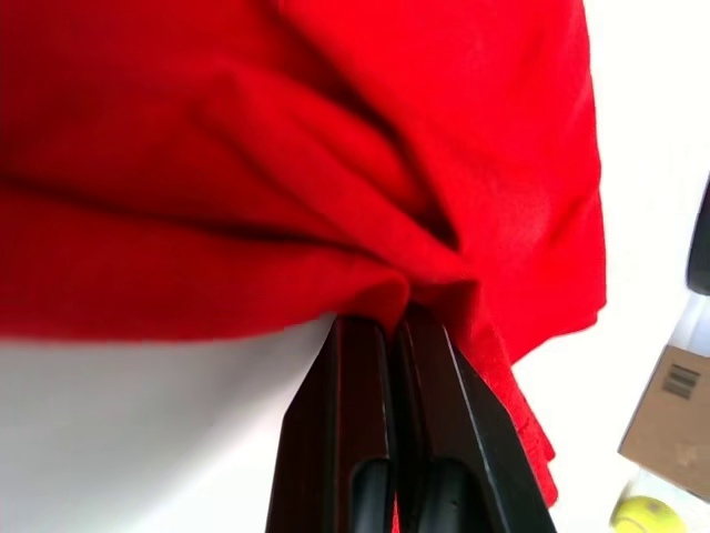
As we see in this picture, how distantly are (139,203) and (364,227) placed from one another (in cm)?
3.4

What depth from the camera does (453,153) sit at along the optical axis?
0.262 feet

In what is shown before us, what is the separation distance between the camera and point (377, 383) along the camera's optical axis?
63 millimetres

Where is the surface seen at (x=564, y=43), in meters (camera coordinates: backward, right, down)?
(-0.105, 0.051, -0.054)

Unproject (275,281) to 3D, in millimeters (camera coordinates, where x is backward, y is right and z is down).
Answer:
(-67, -12, 2)

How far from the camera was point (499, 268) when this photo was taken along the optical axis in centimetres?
9.8

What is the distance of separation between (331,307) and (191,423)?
0.118 feet

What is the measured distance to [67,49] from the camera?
66 mm

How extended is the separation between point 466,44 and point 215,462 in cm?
9.3

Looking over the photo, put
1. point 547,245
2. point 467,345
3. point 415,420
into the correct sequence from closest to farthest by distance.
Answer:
point 415,420
point 467,345
point 547,245

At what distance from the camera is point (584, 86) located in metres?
0.115

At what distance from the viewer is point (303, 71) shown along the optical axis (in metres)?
0.065

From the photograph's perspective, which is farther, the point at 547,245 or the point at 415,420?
the point at 547,245

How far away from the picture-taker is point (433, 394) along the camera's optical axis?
0.207ft

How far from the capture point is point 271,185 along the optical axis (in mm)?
65

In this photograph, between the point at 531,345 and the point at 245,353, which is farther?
the point at 531,345

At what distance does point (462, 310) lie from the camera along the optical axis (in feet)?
0.275

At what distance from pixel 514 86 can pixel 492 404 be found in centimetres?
7.0

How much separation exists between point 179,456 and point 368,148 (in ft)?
0.218

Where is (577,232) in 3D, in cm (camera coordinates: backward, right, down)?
(-13.5, 6.9, -1.1)

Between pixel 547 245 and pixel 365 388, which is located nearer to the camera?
pixel 365 388

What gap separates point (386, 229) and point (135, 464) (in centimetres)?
6.1

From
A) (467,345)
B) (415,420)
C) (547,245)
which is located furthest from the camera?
(547,245)
